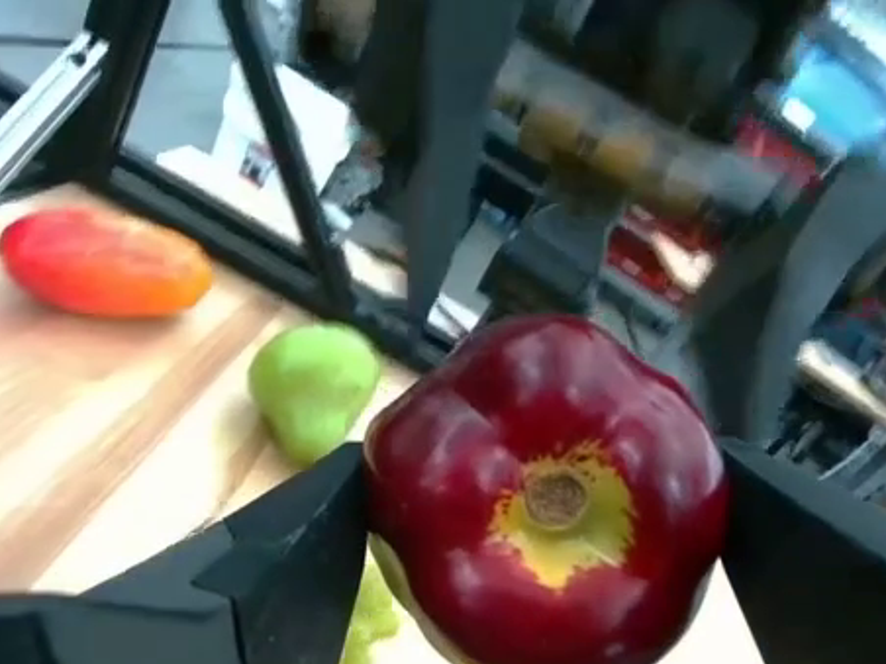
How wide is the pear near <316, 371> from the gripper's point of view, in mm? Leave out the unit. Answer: 75
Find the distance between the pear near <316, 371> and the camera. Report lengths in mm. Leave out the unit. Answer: 361
